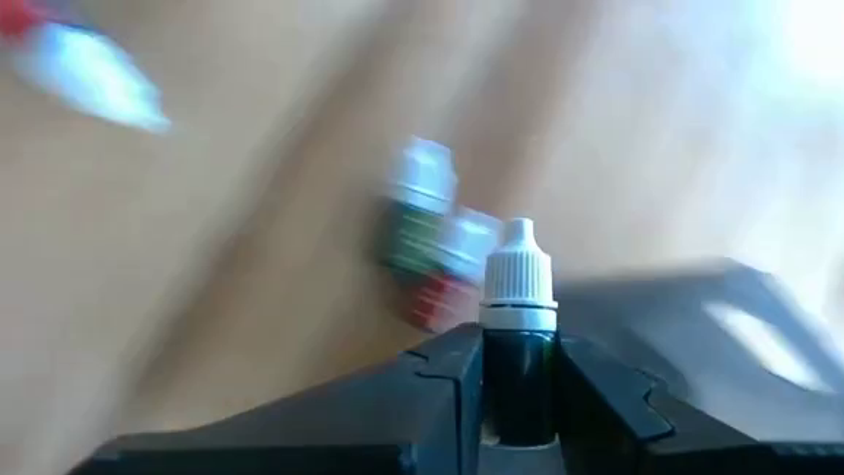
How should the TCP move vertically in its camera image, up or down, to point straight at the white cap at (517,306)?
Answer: Head up to aim at the white cap at (517,306).
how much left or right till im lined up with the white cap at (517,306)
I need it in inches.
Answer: 0.1 inches left, more or less.
